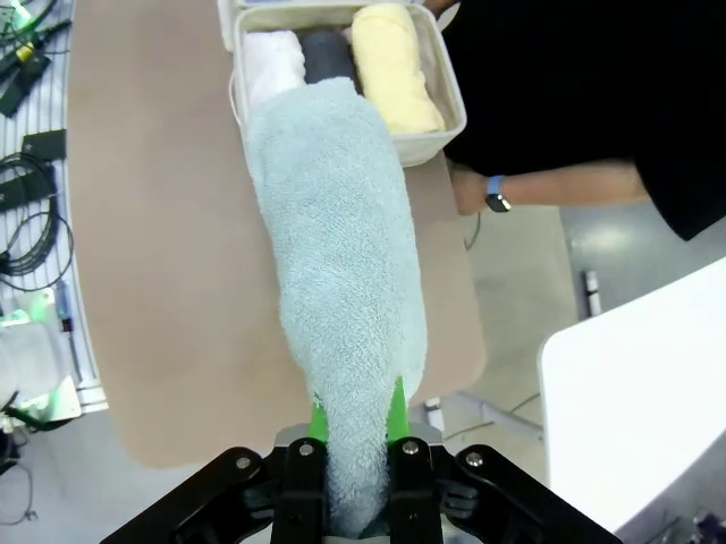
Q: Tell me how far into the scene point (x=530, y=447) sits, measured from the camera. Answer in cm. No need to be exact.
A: 174 centimetres
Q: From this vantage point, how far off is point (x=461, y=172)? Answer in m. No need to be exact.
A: 0.71 metres
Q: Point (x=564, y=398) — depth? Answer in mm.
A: 724 millimetres
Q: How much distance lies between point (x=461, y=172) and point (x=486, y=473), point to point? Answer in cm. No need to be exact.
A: 68 centimetres
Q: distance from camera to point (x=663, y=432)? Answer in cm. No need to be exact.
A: 84 centimetres
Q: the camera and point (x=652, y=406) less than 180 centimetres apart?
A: yes
